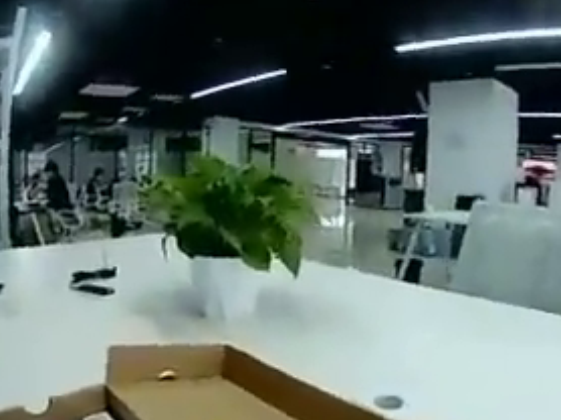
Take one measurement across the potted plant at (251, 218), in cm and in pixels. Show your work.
Actual size ≈ 26.3 cm
Opposite edges: (187, 254), (302, 191)
Size in the image = √((302 − 187)² + (254 − 191)²) = 131 px
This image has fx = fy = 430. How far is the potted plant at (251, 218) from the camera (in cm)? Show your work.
Distance from the camera = focal length × actual size / size in the image = 430 × 26.3 / 131 = 86.3 cm
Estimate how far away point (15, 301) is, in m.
0.827
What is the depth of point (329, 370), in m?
0.639
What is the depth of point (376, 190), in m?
5.447
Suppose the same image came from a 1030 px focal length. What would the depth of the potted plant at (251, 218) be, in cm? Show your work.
Distance from the camera = focal length × actual size / size in the image = 1030 × 26.3 / 131 = 206.8 cm
